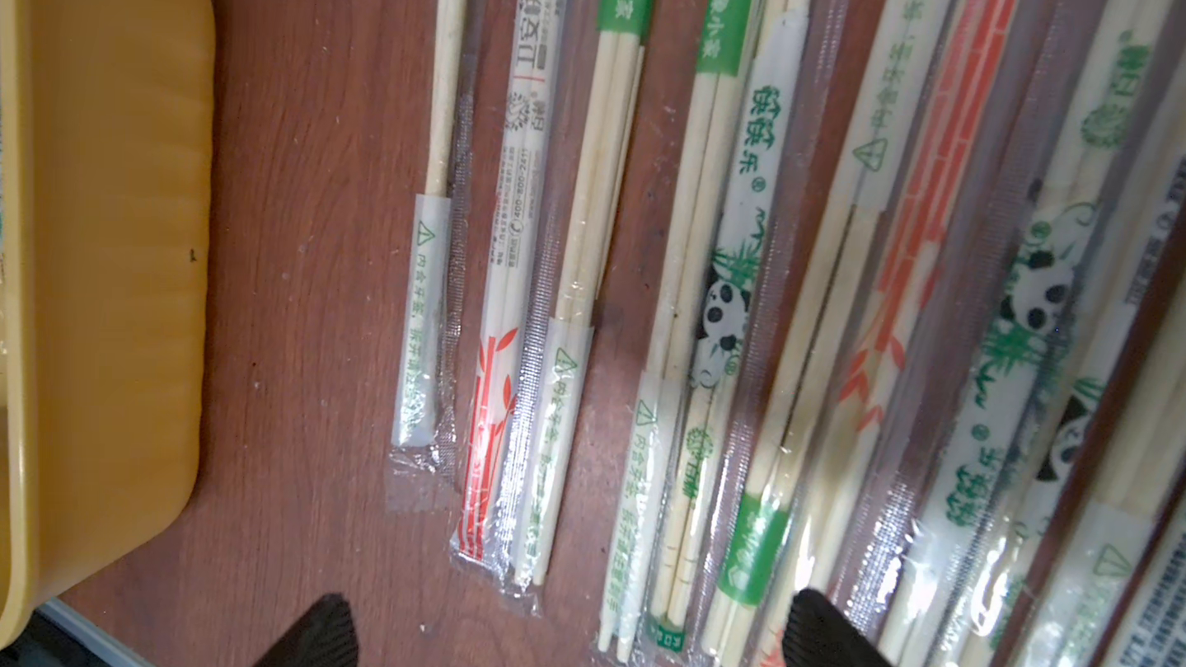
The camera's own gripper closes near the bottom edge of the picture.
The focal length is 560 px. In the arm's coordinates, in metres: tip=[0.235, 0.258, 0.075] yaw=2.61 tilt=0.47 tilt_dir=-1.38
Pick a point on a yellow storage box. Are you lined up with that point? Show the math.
Yellow storage box: at (36, 496)
Where the gripper would land: (652, 491)
Error right in the picture ≈ -0.166 m
Error up in the picture ≈ -0.006 m
Picture right, in the arm's axes = (cos(yaw), sin(yaw)) = (cos(2.61), sin(2.61)) = (-0.862, 0.507)
Picture up, in the arm's axes = (-sin(yaw), cos(yaw)) = (-0.507, -0.862)
Move = error right · picture right + error up · picture up = -0.166 · (-0.862, 0.507) + (-0.006) · (-0.507, -0.862) = (0.146, -0.079) m
New position = tip + move = (0.235, 0.258) + (0.146, -0.079) = (0.381, 0.179) m
Length of the move = √(0.146² + (-0.079)²) = 0.166 m
Lined up (within 0.02 m)? 0.166 ≥ 0.02, so no
